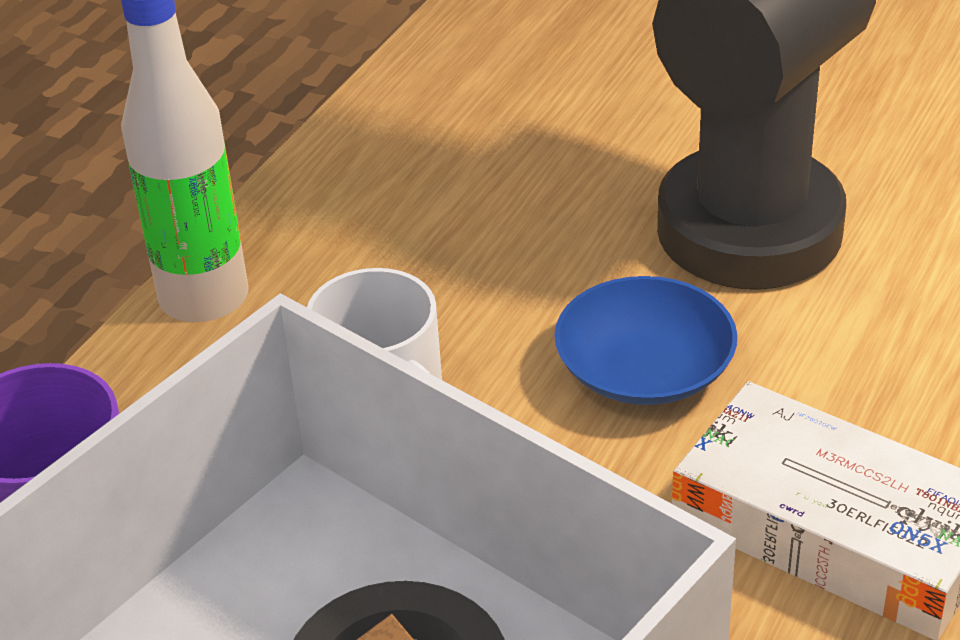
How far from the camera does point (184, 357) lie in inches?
45.08

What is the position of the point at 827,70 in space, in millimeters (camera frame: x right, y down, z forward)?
(261, -187, 1356)

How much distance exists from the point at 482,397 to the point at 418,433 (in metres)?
0.137

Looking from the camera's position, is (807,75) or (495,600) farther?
(807,75)

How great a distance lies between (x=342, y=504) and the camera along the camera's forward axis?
1039 mm

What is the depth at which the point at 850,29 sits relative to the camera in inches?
43.15

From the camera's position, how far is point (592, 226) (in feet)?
4.026

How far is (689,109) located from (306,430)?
43.3 centimetres

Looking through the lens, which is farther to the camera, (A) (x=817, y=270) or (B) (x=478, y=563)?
(A) (x=817, y=270)

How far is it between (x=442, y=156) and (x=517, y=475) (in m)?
0.416

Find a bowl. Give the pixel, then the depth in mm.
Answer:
(645,339), 1133 mm

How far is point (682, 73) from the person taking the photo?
3.615ft

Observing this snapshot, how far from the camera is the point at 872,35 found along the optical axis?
1.389 meters

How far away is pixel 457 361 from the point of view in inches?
44.53

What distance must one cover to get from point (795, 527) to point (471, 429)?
183 millimetres

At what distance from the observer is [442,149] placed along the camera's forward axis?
4.270 ft

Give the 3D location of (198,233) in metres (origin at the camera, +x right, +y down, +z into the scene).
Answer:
(-0.175, -0.054, 1.124)

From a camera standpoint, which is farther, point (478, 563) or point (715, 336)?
point (715, 336)
